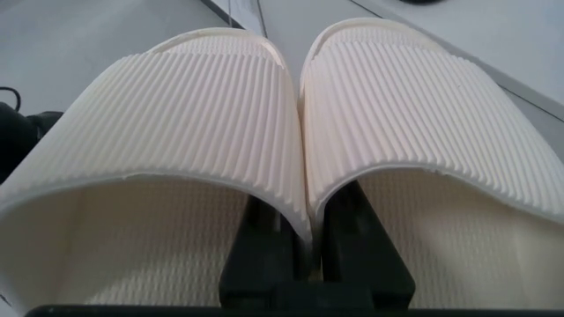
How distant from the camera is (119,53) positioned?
160.7 cm

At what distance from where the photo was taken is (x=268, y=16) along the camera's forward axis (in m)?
0.477

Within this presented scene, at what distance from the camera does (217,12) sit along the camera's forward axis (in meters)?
1.558

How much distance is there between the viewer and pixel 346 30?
17.8 centimetres

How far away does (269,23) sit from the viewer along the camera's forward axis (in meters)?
0.486

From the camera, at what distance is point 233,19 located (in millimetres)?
1446

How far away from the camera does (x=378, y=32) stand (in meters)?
0.176
